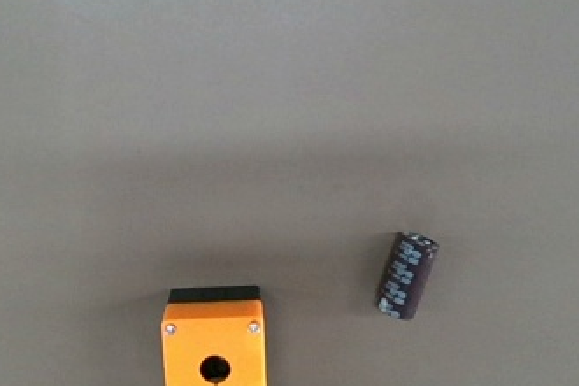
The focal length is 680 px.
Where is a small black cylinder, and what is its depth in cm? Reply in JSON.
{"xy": [407, 272], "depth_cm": 50.8}
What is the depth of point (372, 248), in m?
0.534
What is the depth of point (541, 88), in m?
0.509
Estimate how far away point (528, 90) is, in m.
0.509
